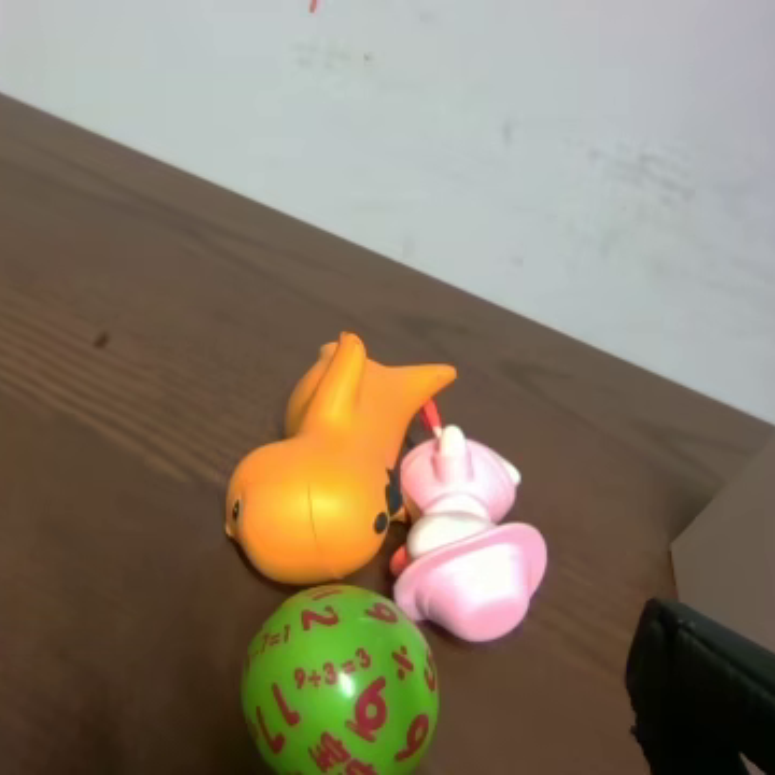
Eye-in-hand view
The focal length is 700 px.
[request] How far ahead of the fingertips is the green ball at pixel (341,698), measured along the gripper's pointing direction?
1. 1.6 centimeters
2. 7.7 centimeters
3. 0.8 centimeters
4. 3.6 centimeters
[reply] 2
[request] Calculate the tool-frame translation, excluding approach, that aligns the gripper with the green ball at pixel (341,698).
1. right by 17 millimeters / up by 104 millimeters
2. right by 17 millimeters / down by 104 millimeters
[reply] 2
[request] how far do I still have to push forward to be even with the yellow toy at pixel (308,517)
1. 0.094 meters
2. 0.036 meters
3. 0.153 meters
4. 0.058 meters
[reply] 3
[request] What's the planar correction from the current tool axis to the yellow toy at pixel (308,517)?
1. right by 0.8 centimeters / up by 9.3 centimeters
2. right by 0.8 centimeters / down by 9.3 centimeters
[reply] 2
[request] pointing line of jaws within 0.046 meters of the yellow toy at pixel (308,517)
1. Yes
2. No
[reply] 2
